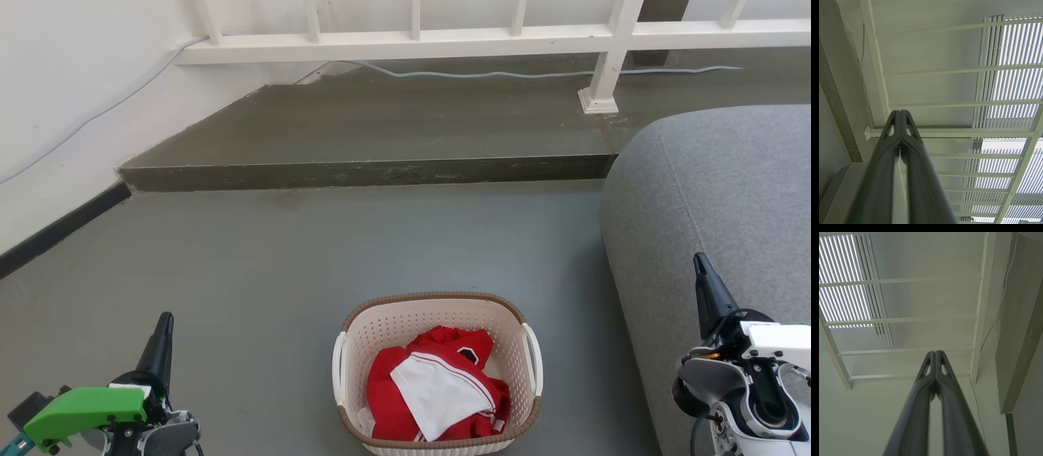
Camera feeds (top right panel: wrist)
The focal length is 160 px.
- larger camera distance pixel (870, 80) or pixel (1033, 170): pixel (1033, 170)
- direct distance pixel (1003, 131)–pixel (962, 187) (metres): 0.586
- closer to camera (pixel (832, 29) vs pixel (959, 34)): pixel (832, 29)
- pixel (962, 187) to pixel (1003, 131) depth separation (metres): 0.296
